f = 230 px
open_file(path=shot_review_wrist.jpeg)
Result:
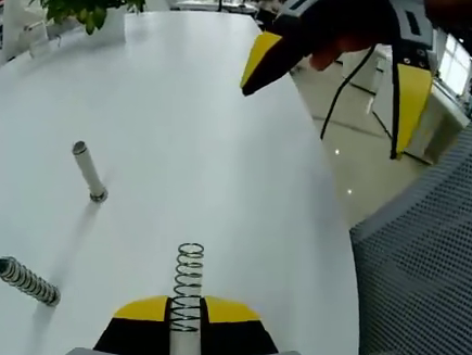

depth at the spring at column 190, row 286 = 5.4 inches
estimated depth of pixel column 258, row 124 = 11.3 inches
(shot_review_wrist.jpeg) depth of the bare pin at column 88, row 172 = 5.9 inches
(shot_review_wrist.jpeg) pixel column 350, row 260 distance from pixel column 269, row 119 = 8.0 inches
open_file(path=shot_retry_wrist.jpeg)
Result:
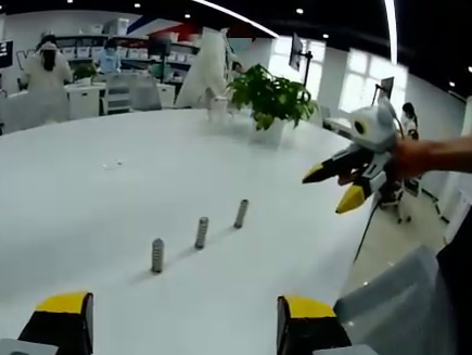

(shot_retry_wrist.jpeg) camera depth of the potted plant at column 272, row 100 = 35.1 inches
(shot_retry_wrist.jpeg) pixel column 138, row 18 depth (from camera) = 176.8 inches
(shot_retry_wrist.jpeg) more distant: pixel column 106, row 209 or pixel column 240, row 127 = Pixel column 240, row 127
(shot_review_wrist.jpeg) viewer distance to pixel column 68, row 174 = 7.3 inches
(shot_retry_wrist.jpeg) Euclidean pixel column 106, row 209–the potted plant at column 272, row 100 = 29.4 inches
